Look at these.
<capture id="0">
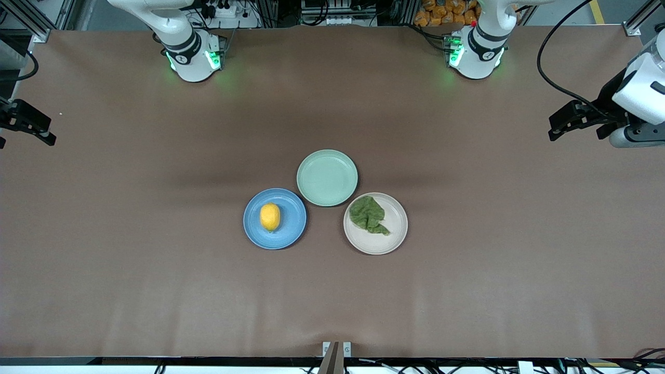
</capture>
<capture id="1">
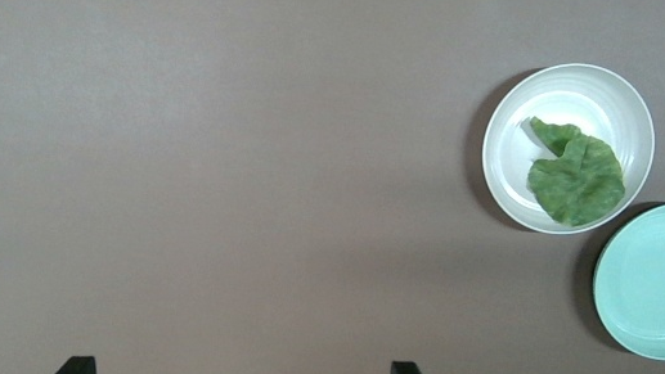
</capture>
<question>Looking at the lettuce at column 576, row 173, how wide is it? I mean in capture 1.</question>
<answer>4.1 inches</answer>
